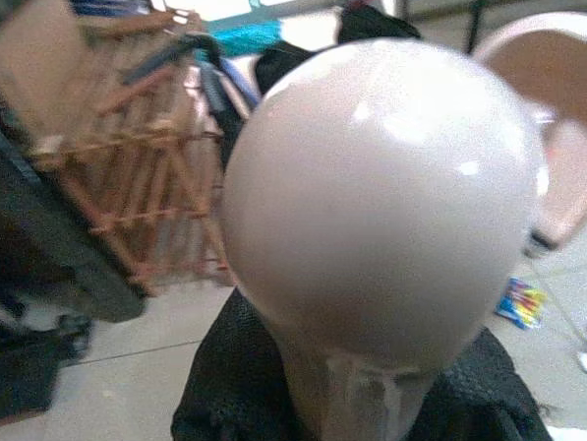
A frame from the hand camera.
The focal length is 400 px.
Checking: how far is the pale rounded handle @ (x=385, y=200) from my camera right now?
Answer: 4.5 centimetres.
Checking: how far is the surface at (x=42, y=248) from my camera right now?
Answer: 77.2 centimetres.
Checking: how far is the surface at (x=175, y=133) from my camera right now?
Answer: 67.2 centimetres.
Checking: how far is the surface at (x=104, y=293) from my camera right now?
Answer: 87.2 centimetres.
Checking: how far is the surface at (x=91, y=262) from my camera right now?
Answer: 80.6 centimetres.
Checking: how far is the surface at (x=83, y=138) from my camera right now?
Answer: 69.9 centimetres.
